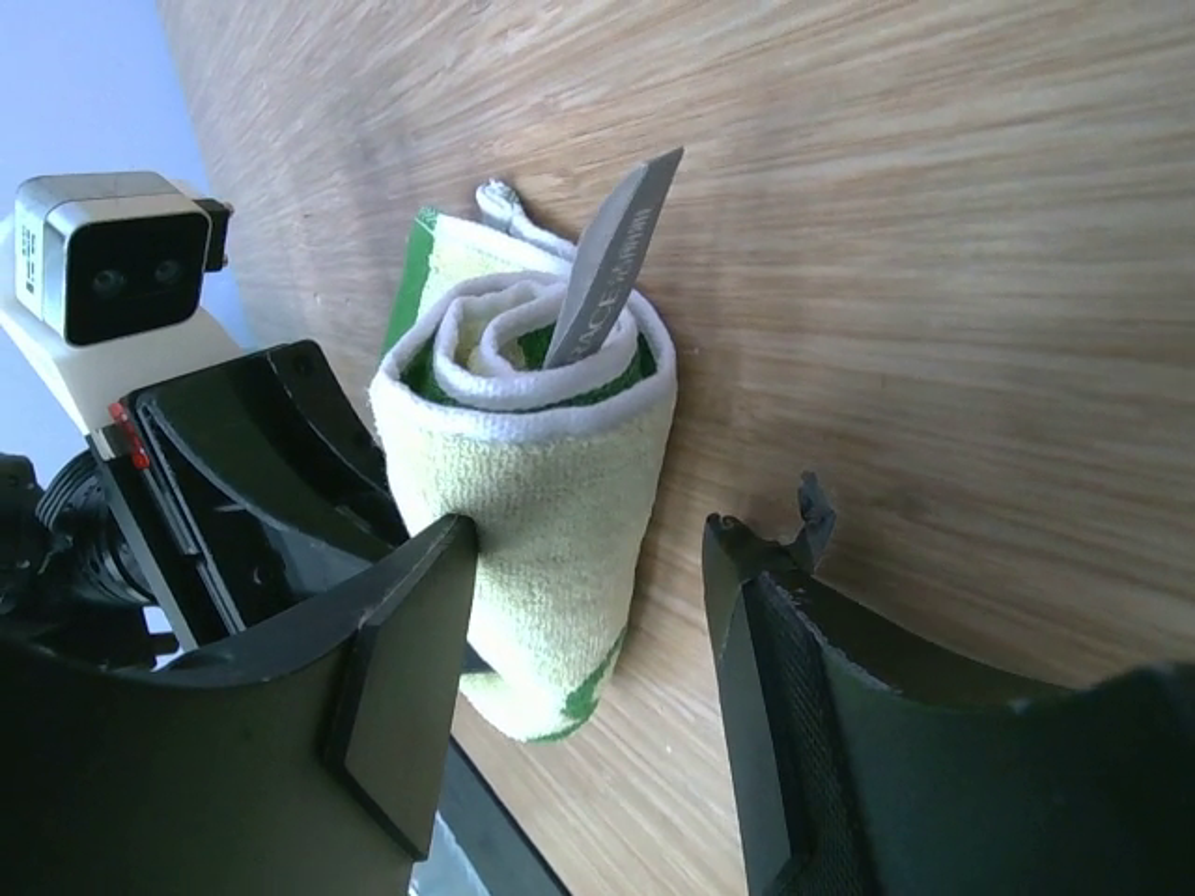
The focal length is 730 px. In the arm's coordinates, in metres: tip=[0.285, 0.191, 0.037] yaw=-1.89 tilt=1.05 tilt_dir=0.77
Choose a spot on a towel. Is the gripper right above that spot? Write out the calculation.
Towel: at (549, 456)
Where the gripper would land: (588, 534)
Offset right in the image ≈ 0.003 m
Offset up in the image ≈ 0.022 m
Image right, in the arm's axes = (cos(yaw), sin(yaw)) = (cos(-1.89), sin(-1.89)) = (-0.314, -0.949)
Image up, in the arm's axes = (-sin(yaw), cos(yaw)) = (0.949, -0.314)
Move = offset right × image right + offset up × image up = 0.003 × (-0.314, -0.949) + 0.022 × (0.949, -0.314) = (0.020, -0.010) m
Target = tip + move = (0.285, 0.191) + (0.020, -0.010) = (0.305, 0.181) m
Length of the move = √(0.020² + (-0.010)²) = 0.022 m
Lined up (within 0.02 m)? 0.022 ≥ 0.02, so no
